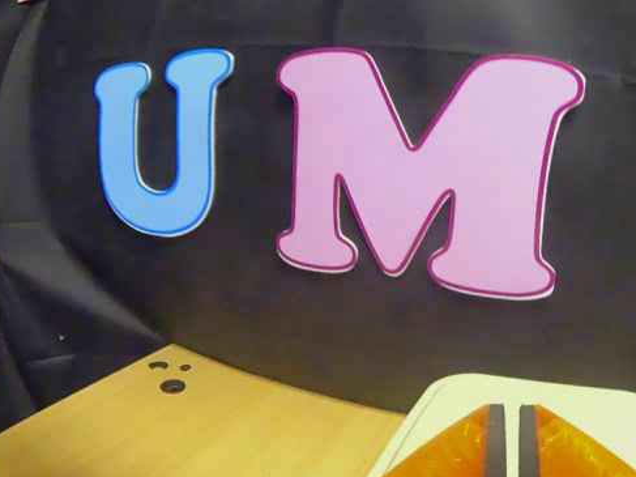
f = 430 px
[request] How far apart, point to point, are pixel [477, 191] and pixel [494, 333]?
1) 20.8cm
2) 41.8cm
[reply] 1
[request] How far apart, point to point, are pixel [623, 263] and pixel [580, 307]?
1) 3.4cm
2) 5.2cm
3) 8.1cm
[reply] 3
[request] How far apart, point to point, are pixel [409, 281] and pixel [291, 268]?
1) 16.7cm
2) 29.8cm
[reply] 1
[request] Of the two, pixel [409, 281] and pixel [477, 191], which one is farther back?
1) pixel [477, 191]
2) pixel [409, 281]
[reply] 2
